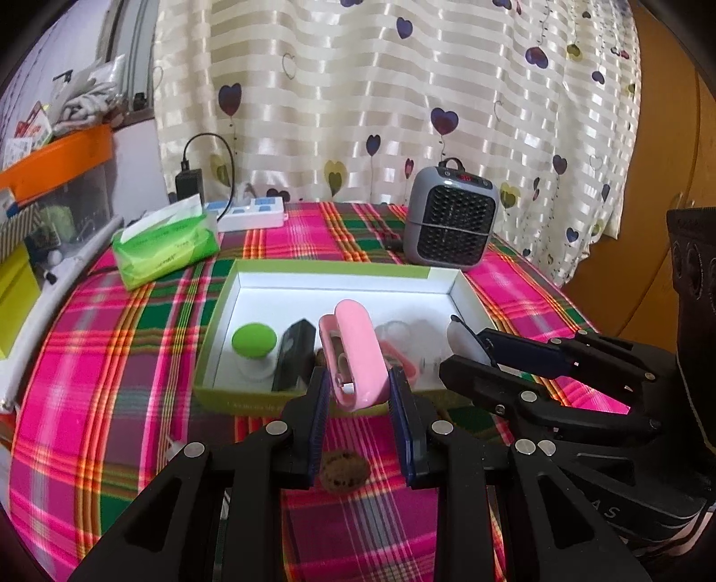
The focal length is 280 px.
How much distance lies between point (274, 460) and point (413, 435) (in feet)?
0.14

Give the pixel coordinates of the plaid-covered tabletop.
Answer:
(112, 381)

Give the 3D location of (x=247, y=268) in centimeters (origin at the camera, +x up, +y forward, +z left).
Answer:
(3.6, 25.9, 11.1)

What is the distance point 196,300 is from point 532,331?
1.267 feet

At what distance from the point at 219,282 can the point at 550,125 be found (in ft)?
2.71

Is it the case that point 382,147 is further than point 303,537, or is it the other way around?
point 382,147

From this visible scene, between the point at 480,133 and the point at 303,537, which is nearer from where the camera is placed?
the point at 303,537

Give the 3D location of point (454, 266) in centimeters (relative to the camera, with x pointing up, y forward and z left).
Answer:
(5.1, 34.8, -12.8)

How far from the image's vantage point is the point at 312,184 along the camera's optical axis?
0.51m

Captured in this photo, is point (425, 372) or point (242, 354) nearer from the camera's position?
point (242, 354)

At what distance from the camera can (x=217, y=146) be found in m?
0.38

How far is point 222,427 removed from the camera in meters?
0.16

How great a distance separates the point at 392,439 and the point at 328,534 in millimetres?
81

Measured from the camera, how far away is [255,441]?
2.78 inches

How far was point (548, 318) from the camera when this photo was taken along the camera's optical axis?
0.32 meters

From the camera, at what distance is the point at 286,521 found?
4.80 inches

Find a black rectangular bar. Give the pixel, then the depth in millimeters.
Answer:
(293, 354), 193 millimeters

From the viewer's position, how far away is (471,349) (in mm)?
123

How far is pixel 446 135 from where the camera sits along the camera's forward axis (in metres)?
0.52
